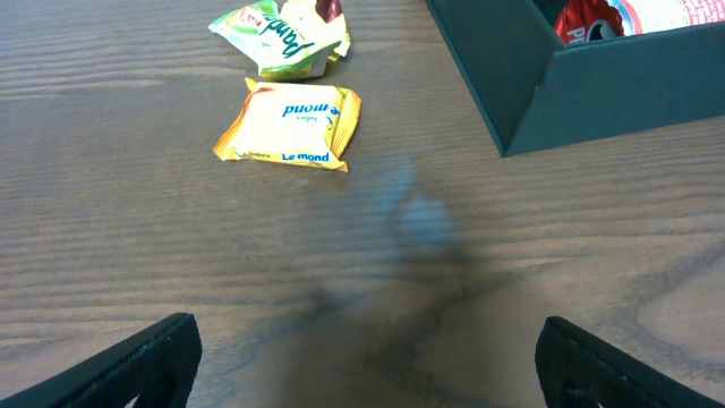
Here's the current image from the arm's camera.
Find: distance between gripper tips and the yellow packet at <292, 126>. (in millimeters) roughly 151 mm
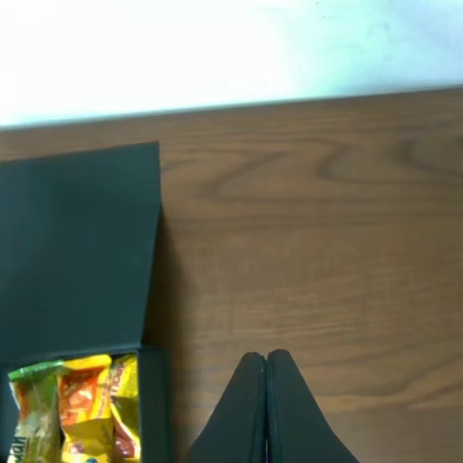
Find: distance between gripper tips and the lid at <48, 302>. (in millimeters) roughly 361 mm
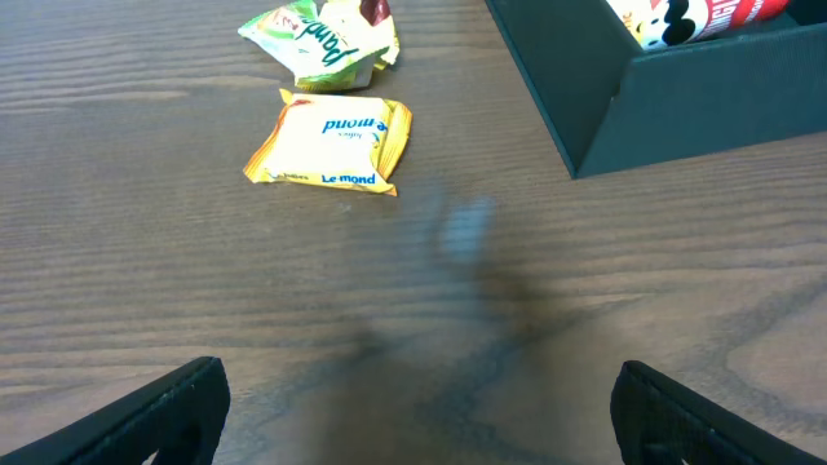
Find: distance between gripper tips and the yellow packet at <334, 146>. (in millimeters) roughly 150 mm
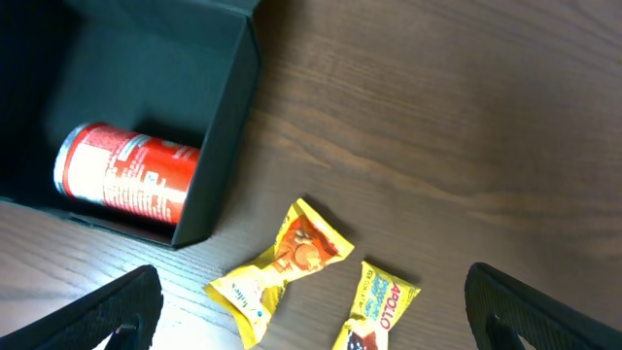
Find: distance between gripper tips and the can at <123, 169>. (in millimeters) roughly 194 mm
